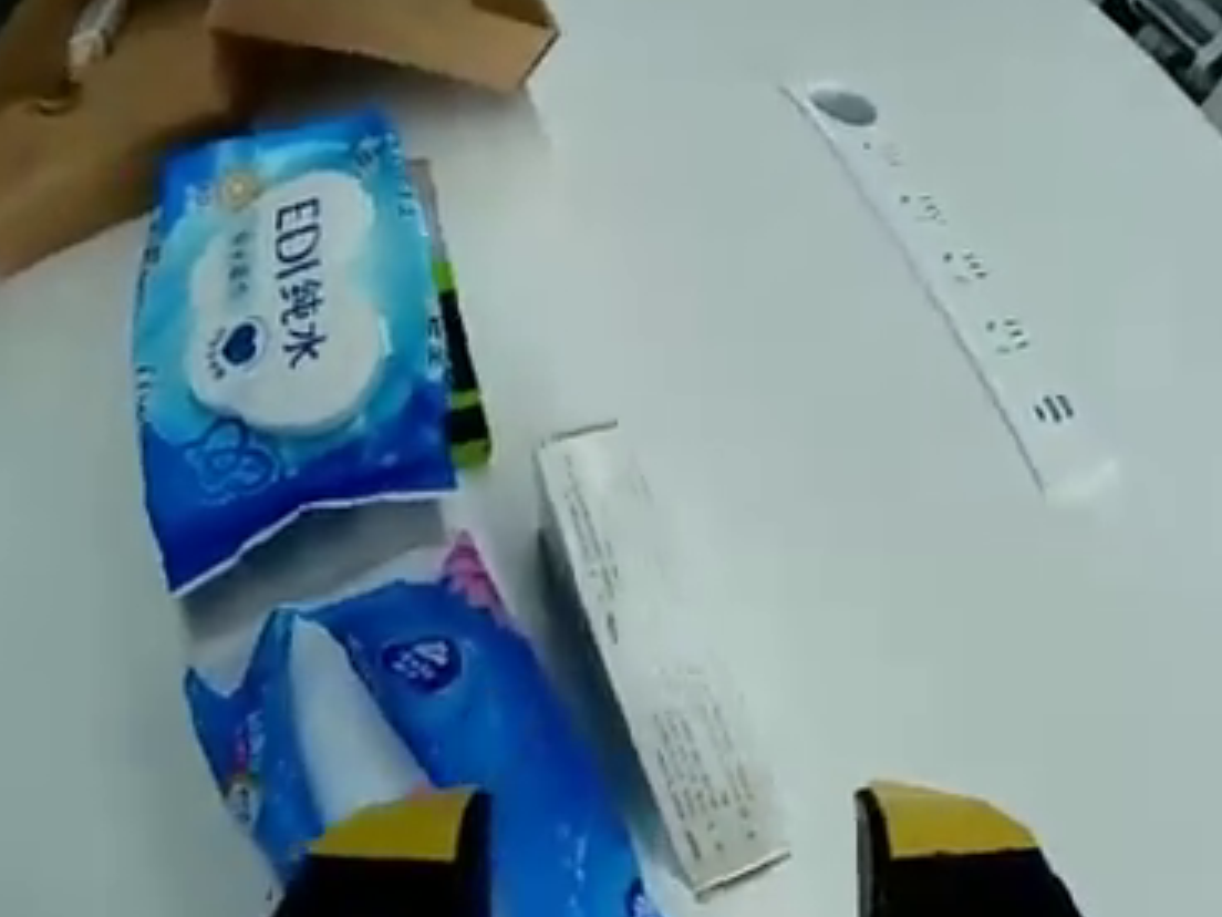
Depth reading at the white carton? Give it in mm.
165 millimeters
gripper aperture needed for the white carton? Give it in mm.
23 millimeters
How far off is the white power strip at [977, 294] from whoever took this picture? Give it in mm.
313 millimeters
